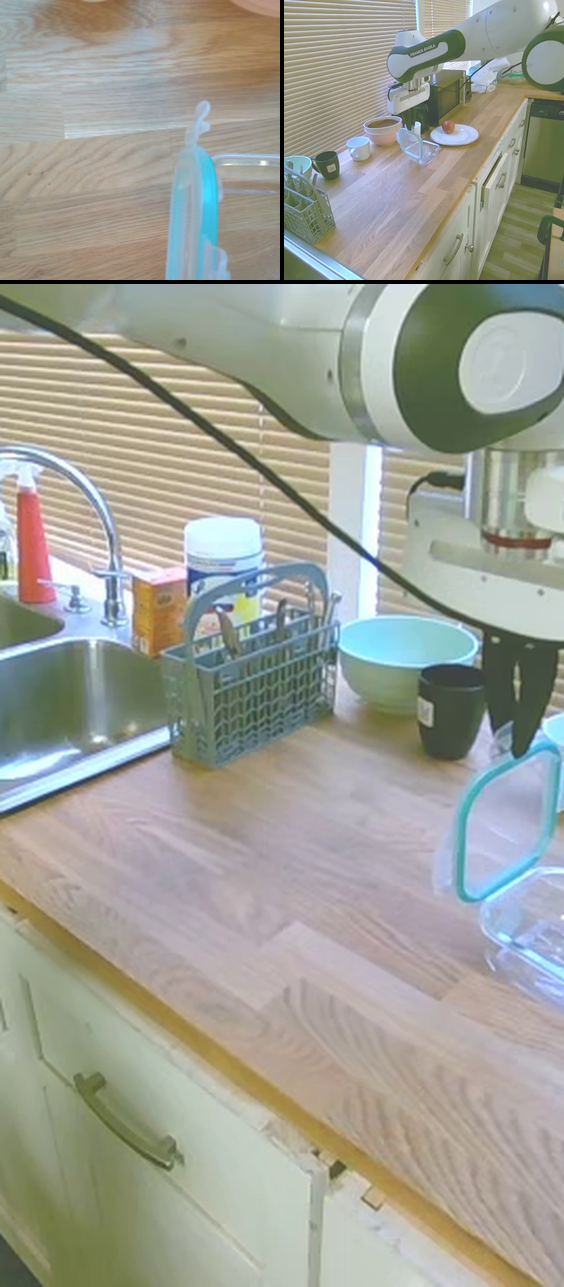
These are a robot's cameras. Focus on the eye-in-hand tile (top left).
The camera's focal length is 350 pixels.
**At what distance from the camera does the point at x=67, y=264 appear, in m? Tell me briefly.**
Approximately 0.314 m.

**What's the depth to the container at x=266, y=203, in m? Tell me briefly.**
0.331 m or so.

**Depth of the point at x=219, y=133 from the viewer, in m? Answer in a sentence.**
The camera is 0.338 m from the point at x=219, y=133.

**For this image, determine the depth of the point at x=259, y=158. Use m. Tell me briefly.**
Around 0.336 m.

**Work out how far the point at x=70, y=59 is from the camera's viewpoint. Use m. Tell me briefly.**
Maybe 0.340 m.

